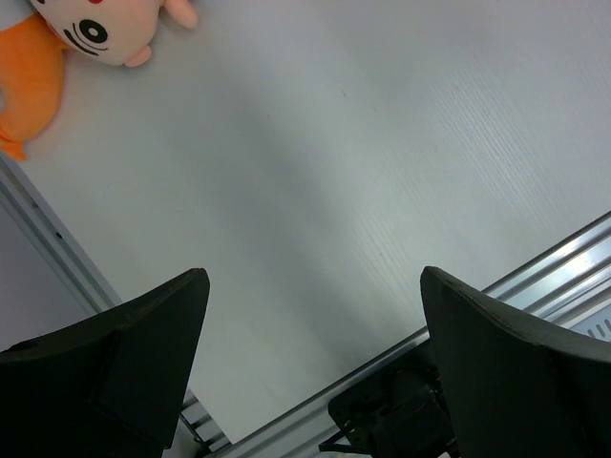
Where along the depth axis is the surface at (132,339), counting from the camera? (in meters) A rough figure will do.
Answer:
0.09
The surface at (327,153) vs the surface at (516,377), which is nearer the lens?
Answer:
surface at (516,377)
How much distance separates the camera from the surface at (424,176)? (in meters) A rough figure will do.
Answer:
0.41
